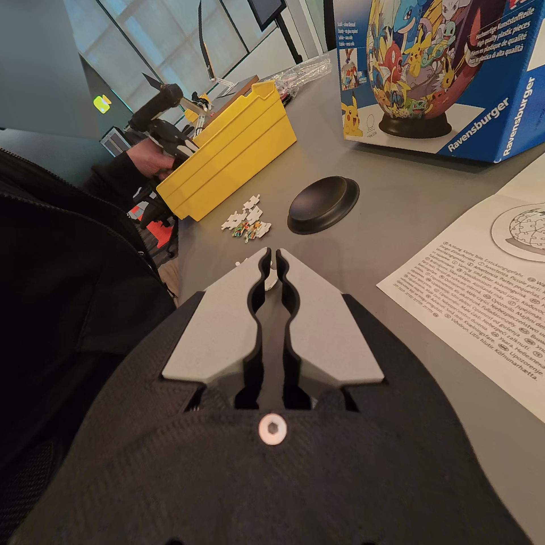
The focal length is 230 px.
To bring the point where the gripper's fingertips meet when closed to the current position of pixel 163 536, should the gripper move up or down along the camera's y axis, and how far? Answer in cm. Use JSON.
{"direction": "down", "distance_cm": 5.7}

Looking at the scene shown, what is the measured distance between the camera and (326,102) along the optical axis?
0.493 m

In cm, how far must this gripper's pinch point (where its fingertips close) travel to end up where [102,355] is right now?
20.4

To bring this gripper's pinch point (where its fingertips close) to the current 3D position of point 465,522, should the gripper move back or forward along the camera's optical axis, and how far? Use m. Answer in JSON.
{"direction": "back", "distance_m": 0.114}

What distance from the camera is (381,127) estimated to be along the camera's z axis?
0.793 feet

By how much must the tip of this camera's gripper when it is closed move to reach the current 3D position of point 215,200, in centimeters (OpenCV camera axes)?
(-11.9, -13.5, 32.4)

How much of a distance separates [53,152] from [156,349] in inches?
136.66

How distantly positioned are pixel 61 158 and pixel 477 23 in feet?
10.983

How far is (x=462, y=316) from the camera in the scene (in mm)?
132

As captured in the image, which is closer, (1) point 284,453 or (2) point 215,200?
(1) point 284,453

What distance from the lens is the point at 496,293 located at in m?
0.129

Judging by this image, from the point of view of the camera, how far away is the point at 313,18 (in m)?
3.677

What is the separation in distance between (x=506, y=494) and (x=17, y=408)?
29.3 centimetres

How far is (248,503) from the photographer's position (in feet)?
0.131

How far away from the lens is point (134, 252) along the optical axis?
0.973ft

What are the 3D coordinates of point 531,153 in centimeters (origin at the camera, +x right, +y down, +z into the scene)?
(18.7, -8.6, 16.6)

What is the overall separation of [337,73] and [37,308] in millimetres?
754

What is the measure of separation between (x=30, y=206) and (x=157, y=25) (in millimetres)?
5338

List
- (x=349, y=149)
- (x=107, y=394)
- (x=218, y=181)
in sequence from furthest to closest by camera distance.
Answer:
(x=218, y=181), (x=349, y=149), (x=107, y=394)

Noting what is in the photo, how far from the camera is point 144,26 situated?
11.664 ft

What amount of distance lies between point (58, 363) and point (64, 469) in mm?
208

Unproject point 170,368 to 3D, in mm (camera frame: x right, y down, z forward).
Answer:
(-29, 28, 66)

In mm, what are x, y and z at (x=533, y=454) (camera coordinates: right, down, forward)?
(104, 73, 91)

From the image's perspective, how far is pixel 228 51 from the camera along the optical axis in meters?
3.884

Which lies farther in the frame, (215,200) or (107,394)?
(215,200)

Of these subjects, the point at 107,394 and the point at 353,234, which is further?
the point at 353,234

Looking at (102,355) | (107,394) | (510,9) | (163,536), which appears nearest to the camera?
(163,536)
